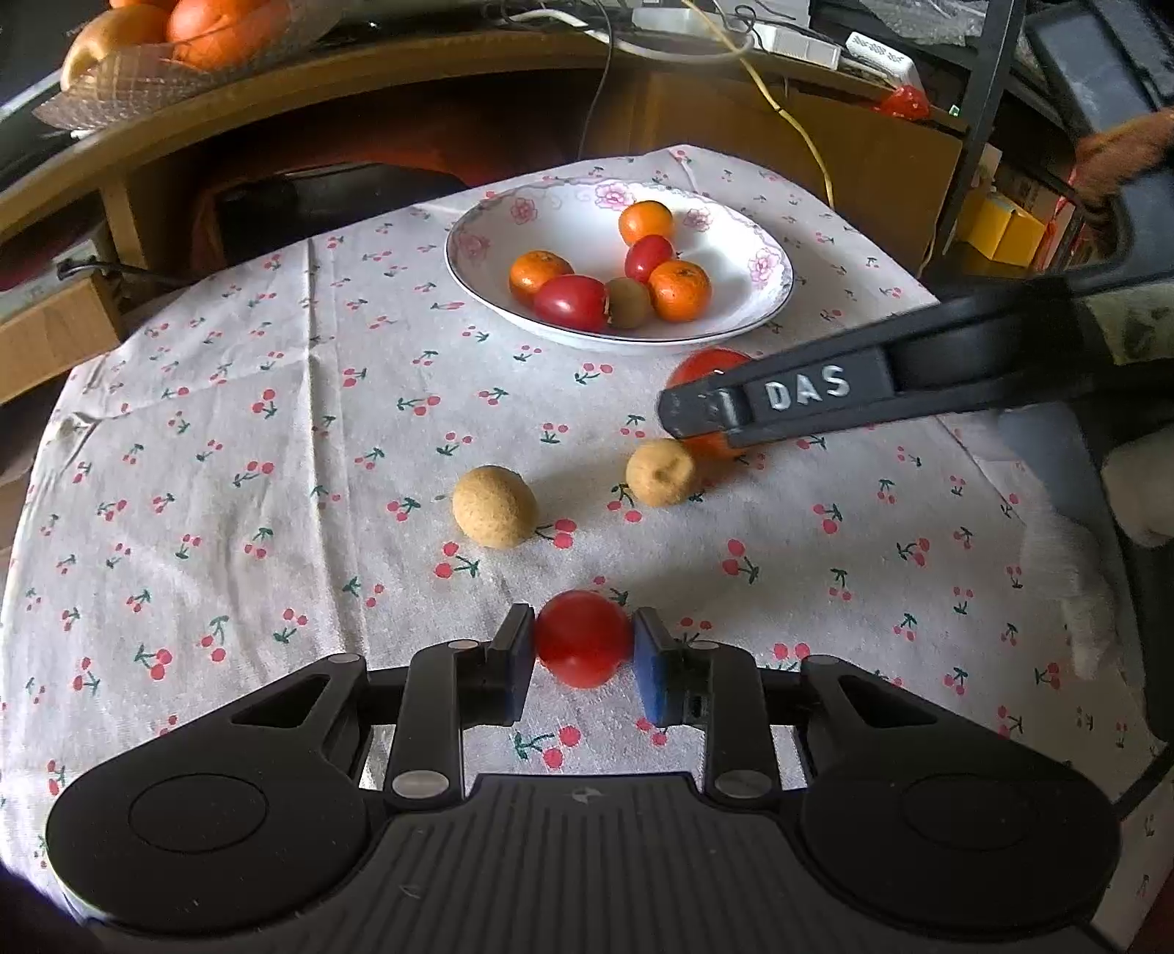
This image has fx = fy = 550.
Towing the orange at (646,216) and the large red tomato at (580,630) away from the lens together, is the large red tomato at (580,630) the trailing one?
Yes
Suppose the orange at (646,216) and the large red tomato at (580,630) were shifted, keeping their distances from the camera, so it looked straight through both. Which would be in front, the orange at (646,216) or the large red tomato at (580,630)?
The large red tomato
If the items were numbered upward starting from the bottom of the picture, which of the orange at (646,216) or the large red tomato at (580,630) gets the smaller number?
The large red tomato
